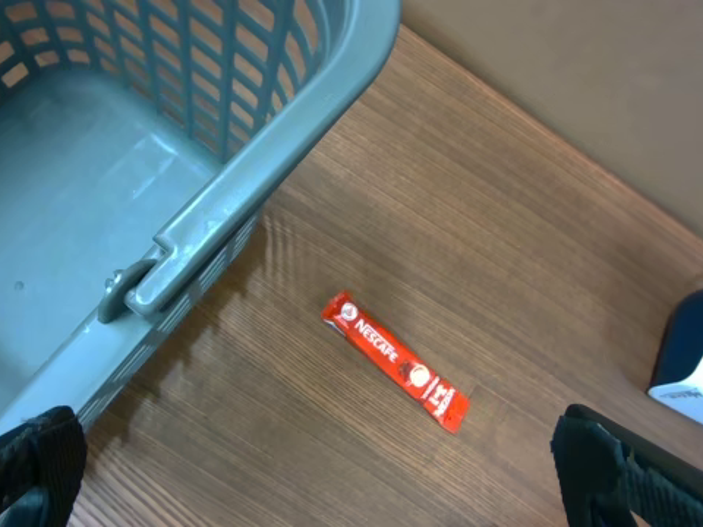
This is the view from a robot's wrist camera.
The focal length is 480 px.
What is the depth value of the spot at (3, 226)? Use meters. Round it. about 0.37m
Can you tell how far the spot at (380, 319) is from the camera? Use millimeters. about 440mm
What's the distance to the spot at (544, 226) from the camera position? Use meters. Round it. about 0.50m
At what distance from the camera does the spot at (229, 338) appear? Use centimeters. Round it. about 41cm
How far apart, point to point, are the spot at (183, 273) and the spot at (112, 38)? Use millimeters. about 313mm
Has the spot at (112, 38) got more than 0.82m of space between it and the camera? no
